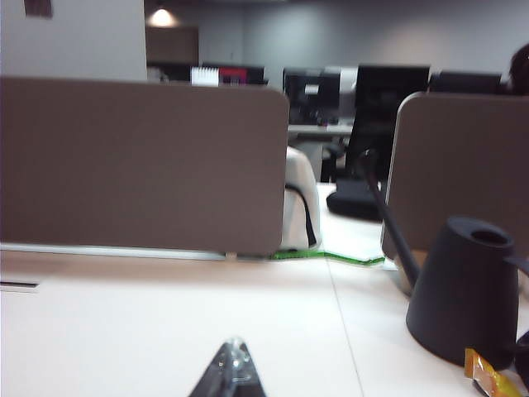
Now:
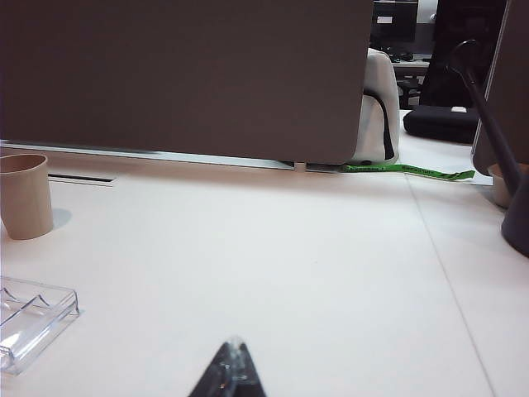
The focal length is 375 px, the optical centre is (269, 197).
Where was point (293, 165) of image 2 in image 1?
[224, 255]
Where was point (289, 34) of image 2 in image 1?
[217, 142]
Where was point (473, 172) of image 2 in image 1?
[383, 259]
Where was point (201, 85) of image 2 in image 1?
[133, 185]
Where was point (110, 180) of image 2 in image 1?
[35, 285]
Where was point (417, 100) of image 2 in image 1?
[343, 161]
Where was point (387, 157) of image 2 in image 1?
[310, 244]
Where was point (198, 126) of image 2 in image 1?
[131, 222]
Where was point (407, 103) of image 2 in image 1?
[335, 166]
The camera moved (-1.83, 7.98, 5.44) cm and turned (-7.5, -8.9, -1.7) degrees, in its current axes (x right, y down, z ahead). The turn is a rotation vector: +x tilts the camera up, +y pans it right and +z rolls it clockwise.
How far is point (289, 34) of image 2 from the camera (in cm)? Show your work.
Same point in image 1: (217, 142)
Lens distortion: small
Corrected for the turn = (217, 142) rotated by (7.5, 8.9, 1.7) degrees = (277, 91)
Parallax in y = 91 − 34 = 57 px
Pixels from centre = 91 − 197 = -106 px
Depth = (focal length × move down − pixels from centre × move ahead) / parallax = (375 × 7.98 − (-106) × 5.44) / 57 = (2992.5 − (-576.64)) / 57 = 3569.14 / 57 = 62.6 cm
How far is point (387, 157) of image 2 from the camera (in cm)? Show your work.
Same point in image 1: (310, 244)
Lens distortion: small
Corrected for the turn = (310, 244) rotated by (7.5, 8.9, 1.7) degrees = (369, 197)
Parallax in y = 197 − 157 = 40 px
Pixels from centre = 197 − 197 = 0 px
Depth = (focal length × move down − pixels from centre × move ahead) / parallax = (375 × 7.98 − 0 × 5.44) / 40 = (2992.5 − 0) / 40 = 2992.5 / 40 = 74.8 cm
